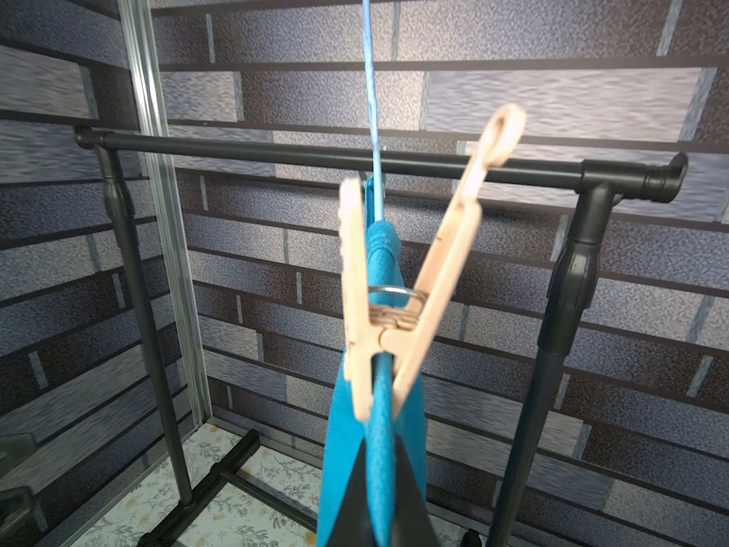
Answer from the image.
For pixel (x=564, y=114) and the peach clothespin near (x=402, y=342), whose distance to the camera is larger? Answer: pixel (x=564, y=114)
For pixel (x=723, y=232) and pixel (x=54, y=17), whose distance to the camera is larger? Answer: pixel (x=54, y=17)
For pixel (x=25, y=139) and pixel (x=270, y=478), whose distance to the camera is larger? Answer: pixel (x=270, y=478)
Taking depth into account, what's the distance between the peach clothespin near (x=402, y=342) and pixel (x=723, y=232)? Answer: 59.3 cm
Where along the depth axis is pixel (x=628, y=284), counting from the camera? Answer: 46.5 cm
